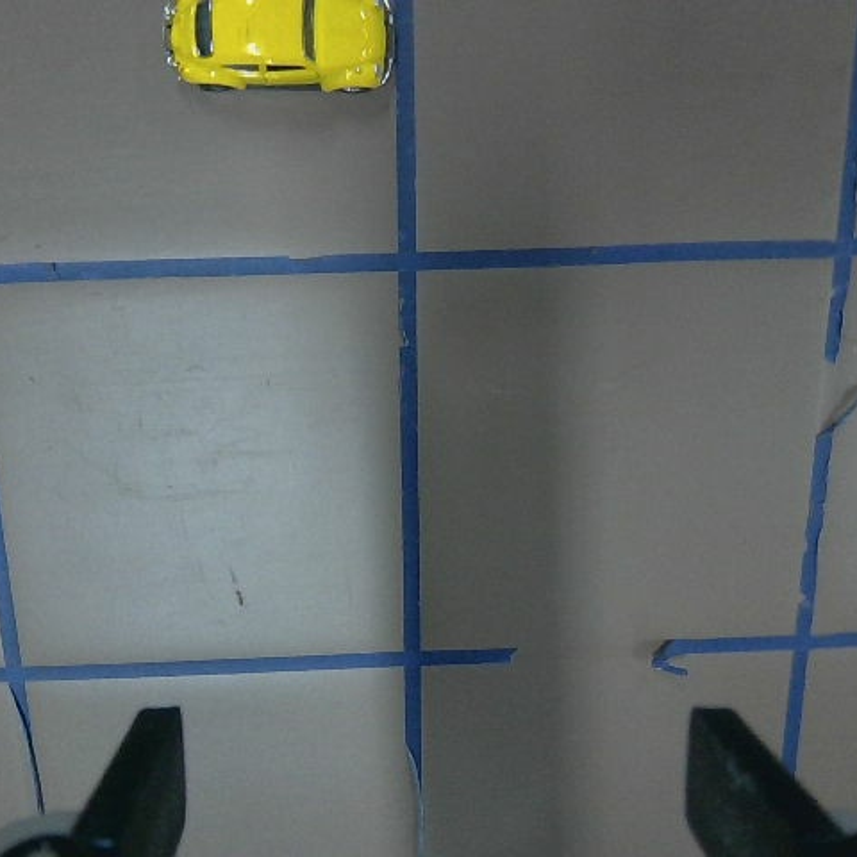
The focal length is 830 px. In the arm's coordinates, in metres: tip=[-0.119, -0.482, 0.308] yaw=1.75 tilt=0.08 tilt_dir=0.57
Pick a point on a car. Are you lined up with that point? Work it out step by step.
Car: pixel (331, 45)
Where the gripper would land: (373, 426)
Offset right in the image: about -0.019 m
Offset up in the image: about 0.194 m
Image right, in the arm's axes = (cos(yaw), sin(yaw)) = (cos(1.75), sin(1.75)) = (-0.178, 0.984)
Image up, in the arm's axes = (-sin(yaw), cos(yaw)) = (-0.984, -0.178)
Move = offset right * image right + offset up * image up = -0.019 * (-0.178, 0.984) + 0.194 * (-0.984, -0.178) = (-0.188, -0.053) m
Goal = tip + move = (-0.119, -0.482) + (-0.188, -0.053) = (-0.307, -0.535) m
Length of the move = sqrt((-0.188)^2 + (-0.053)^2) = 0.195 m
Lined up (within 0.02 m)? 0.195 >= 0.02, so no
